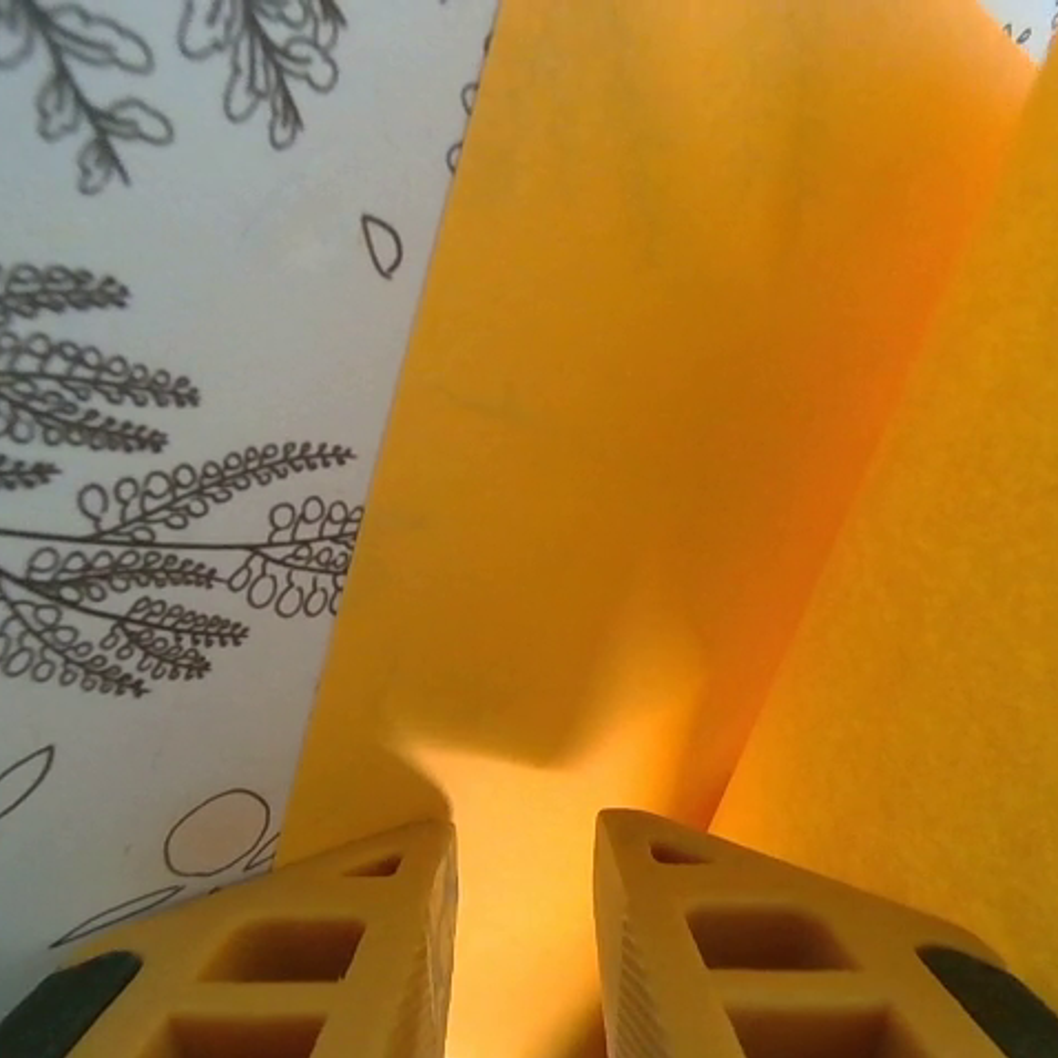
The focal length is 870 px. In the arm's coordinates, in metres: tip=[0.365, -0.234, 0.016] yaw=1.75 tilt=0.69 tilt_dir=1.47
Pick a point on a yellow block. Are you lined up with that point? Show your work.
Yellow block: pixel (986, 747)
Going straight down, the gripper lands at: (494, 823)
Offset right in the image ≈ 0.021 m
Offset up in the image ≈ 0.031 m
Image right, in the arm's axes = (cos(yaw), sin(yaw)) = (cos(1.75), sin(1.75)) = (-0.178, 0.984)
Image up, in the arm's axes = (-sin(yaw), cos(yaw)) = (-0.984, -0.178)
Move = offset right × image right + offset up × image up = 0.021 × (-0.178, 0.984) + 0.031 × (-0.984, -0.178) = (-0.034, 0.015) m
Goal = tip + move = (0.365, -0.234) + (-0.034, 0.015) = (0.331, -0.219) m
Length of the move = √((-0.034)² + 0.015²) = 0.037 m
Lined up (within 0.02 m)? 0.037 ≥ 0.02, so no
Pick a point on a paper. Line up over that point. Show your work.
Paper: pixel (120, 233)
Going straight down, the gripper lands at: (494, 823)
Offset right in the image ≈ -0.022 m
Offset up in the image ≈ 0.070 m
Image right, in the arm's axes = (cos(yaw), sin(yaw)) = (cos(1.75), sin(1.75)) = (-0.178, 0.984)
Image up, in the arm's axes = (-sin(yaw), cos(yaw)) = (-0.984, -0.178)
Move = offset right × image right + offset up × image up = -0.022 × (-0.178, 0.984) + 0.070 × (-0.984, -0.178) = (-0.065, -0.034) m
Goal = tip + move = (0.365, -0.234) + (-0.065, -0.034) = (0.300, -0.268) m
Length of the move = √((-0.065)² + (-0.034)²) = 0.073 m
Lined up before the move (within 0.02 m)? 0.073 ≥ 0.02, so no
